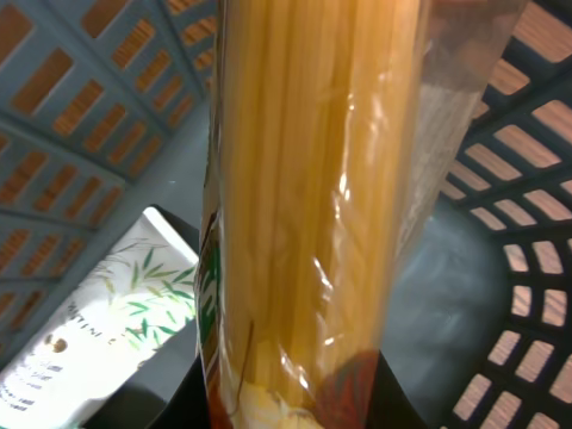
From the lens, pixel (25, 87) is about 4.8 inches away.
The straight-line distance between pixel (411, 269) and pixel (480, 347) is 2.4 inches.
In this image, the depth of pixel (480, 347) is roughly 9.3 inches.
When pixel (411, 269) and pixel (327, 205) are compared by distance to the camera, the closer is pixel (327, 205).
